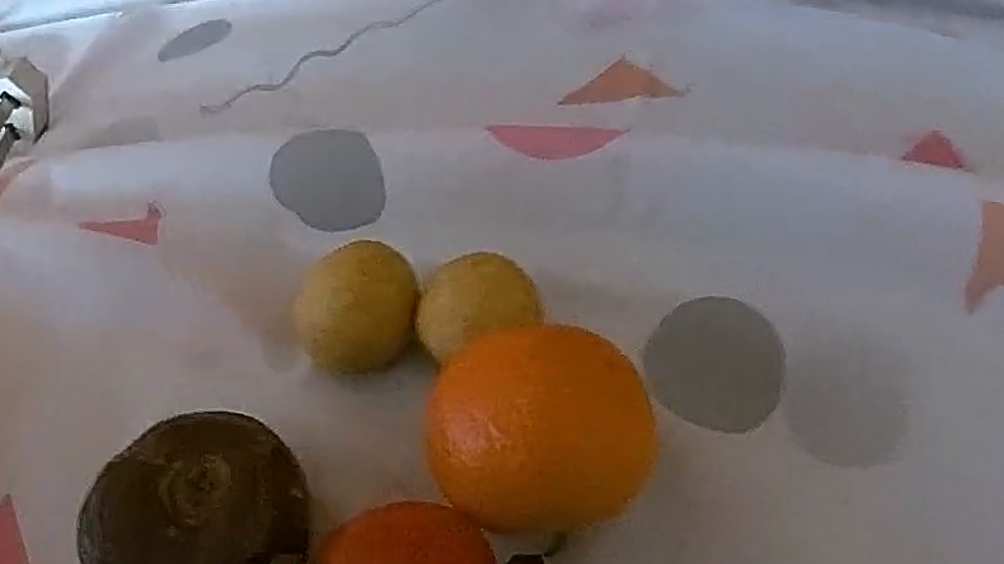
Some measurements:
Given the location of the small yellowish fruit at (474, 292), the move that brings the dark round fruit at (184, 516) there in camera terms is 0.052 m right, 0.040 m up and 0.021 m forward.
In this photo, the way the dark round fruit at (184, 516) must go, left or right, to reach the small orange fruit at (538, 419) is right.
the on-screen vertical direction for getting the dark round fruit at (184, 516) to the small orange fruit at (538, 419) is up
